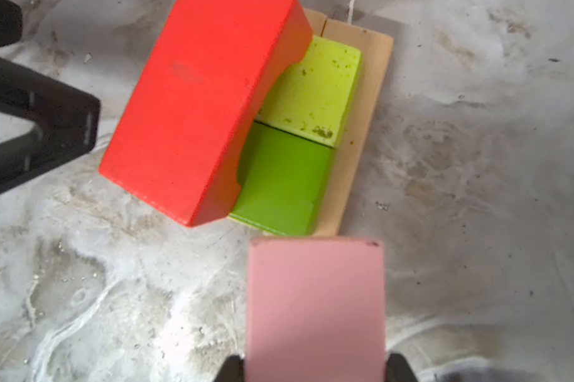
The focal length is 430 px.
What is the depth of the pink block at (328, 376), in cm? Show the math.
Physical size ≈ 2.8 cm
Opposite edges: (244, 376), (383, 377)
Size in the image = √((383 - 244)² + (377 - 376)²) = 139 px
Distance from the camera = focal length · physical size / size in the image = 430 · 2.8 / 139 = 8.7 cm
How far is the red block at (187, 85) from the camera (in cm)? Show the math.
Physical size ≈ 3.0 cm
Opposite edges: (145, 66), (254, 117)
Size in the image = √((254 - 145)² + (117 - 66)²) = 120 px
Distance from the camera = focal length · physical size / size in the image = 430 · 3.0 / 120 = 10.8 cm
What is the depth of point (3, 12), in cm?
17.0
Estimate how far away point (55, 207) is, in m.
0.176
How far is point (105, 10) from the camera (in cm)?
17.8
